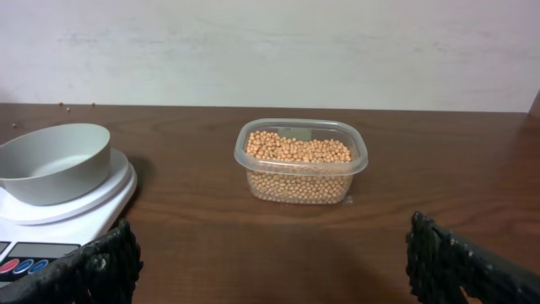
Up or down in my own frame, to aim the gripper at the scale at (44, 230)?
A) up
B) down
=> B
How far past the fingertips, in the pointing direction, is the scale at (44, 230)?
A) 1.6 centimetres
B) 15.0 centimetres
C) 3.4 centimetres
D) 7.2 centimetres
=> B
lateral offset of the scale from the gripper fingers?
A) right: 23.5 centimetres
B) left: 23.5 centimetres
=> B
